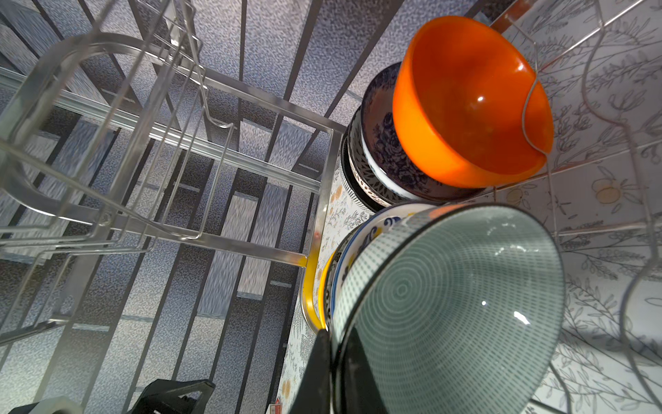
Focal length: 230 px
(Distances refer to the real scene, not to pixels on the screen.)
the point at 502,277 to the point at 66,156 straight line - 964mm.
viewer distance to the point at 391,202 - 196mm.
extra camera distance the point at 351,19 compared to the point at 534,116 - 165mm.
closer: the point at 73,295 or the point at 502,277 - The point at 502,277.
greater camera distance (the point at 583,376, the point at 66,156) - The point at 66,156.
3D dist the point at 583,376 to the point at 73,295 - 343mm.
